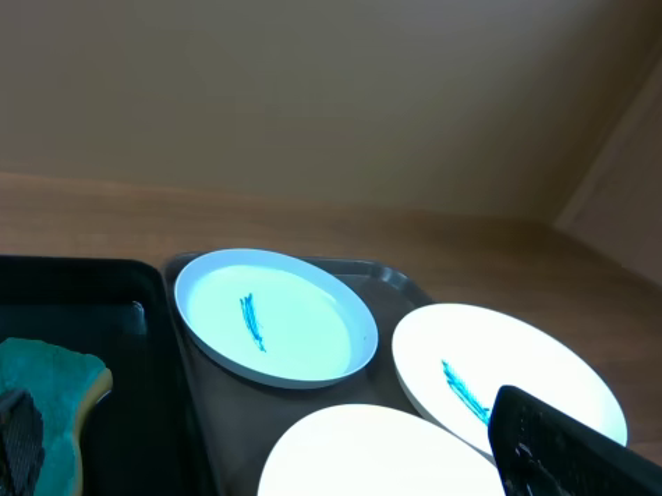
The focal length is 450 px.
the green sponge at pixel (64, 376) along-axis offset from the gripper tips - 13.8 centimeters
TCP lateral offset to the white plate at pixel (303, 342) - right 3.3 centimeters
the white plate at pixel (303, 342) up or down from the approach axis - down
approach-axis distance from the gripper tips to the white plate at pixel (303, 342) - 25.4 centimeters
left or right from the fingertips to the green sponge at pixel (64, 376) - left
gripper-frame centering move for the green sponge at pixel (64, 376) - left 12.0 centimeters; down 11.3 centimeters
